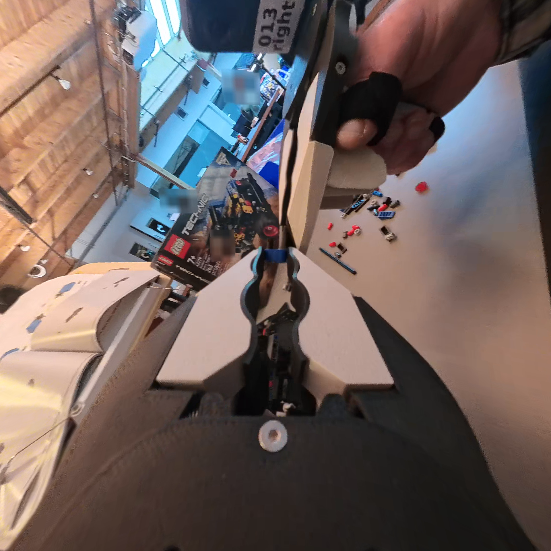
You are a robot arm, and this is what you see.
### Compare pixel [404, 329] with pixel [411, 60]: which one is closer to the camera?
pixel [411, 60]

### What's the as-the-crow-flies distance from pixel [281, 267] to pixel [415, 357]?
around 0.365 meters

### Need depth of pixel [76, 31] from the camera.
around 3.006 meters

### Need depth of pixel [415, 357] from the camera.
around 0.070 meters

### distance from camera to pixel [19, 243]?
around 4.398 meters

